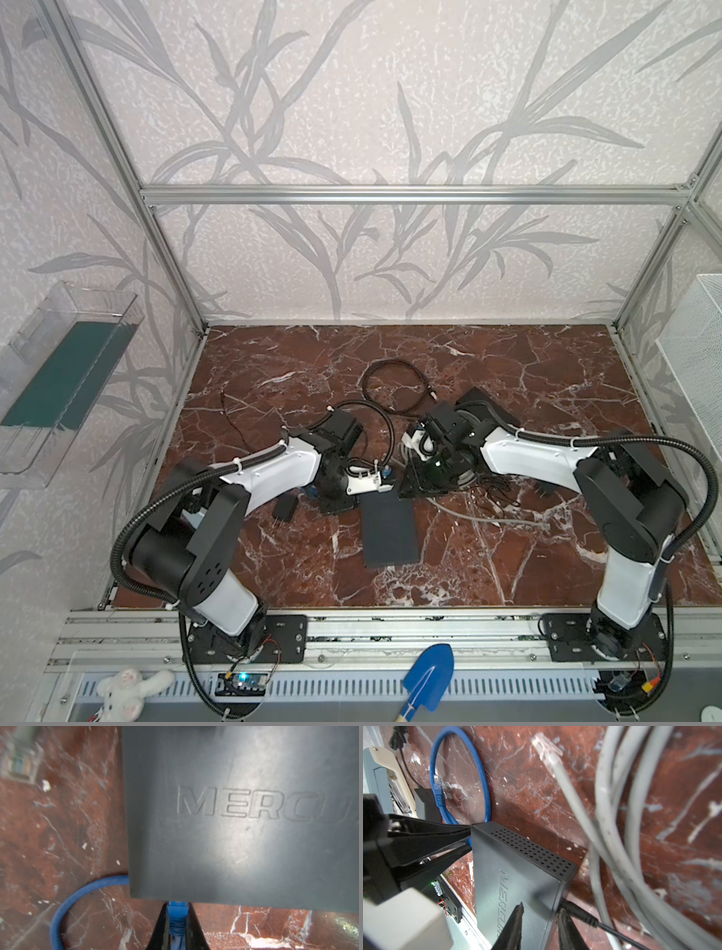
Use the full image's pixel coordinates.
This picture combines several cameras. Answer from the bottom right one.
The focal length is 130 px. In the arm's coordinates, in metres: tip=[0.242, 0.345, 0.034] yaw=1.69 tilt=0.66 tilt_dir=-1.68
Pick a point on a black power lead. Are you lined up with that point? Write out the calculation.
Black power lead: pixel (582, 917)
Where the gripper would land if lowered straight down: (537, 910)
Offset right in the picture ~ 0.030 m
Offset up in the picture ~ 0.004 m
Picture right, in the arm's axes = (cos(yaw), sin(yaw)) = (cos(1.69), sin(1.69)) = (-0.119, 0.993)
Picture up, in the arm's axes = (-sin(yaw), cos(yaw)) = (-0.993, -0.119)
Move = offset right * picture right + offset up * picture up = 0.030 * (-0.119, 0.993) + 0.004 * (-0.993, -0.119) = (-0.008, 0.029) m
Target = tip + move = (0.242, 0.345) + (-0.008, 0.029) = (0.234, 0.374) m
Distance to move = sqrt((-0.008)**2 + 0.029**2) = 0.030 m
Lined up (within 0.02 m)? 0.030 >= 0.02, so no
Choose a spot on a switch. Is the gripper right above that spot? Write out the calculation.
Switch: pixel (518, 865)
Where the gripper would land if lowered straight down: (537, 910)
Offset right in the picture ~ -0.018 m
Offset up in the picture ~ 0.029 m
Picture right, in the arm's axes = (cos(yaw), sin(yaw)) = (cos(1.69), sin(1.69)) = (-0.119, 0.993)
Picture up, in the arm's axes = (-sin(yaw), cos(yaw)) = (-0.993, -0.119)
Move = offset right * picture right + offset up * picture up = -0.018 * (-0.119, 0.993) + 0.029 * (-0.993, -0.119) = (-0.027, -0.021) m
Target = tip + move = (0.242, 0.345) + (-0.027, -0.021) = (0.215, 0.324) m
Distance to move = sqrt((-0.027)**2 + (-0.021)**2) = 0.034 m
Lined up (within 0.02 m)? 0.034 >= 0.02, so no
